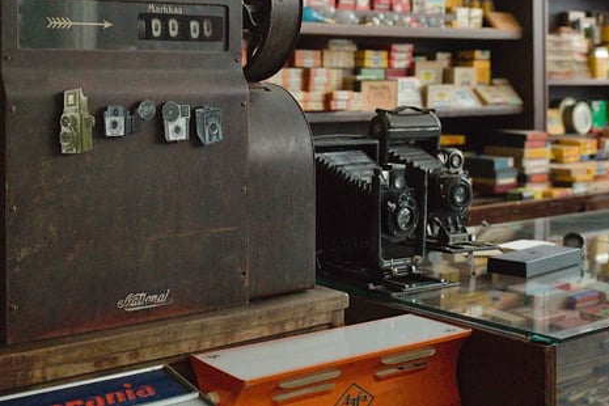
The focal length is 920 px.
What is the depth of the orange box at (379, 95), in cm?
412.5
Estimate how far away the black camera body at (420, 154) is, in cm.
213.9
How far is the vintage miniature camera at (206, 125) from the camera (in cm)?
138.0
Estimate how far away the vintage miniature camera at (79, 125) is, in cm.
124.5
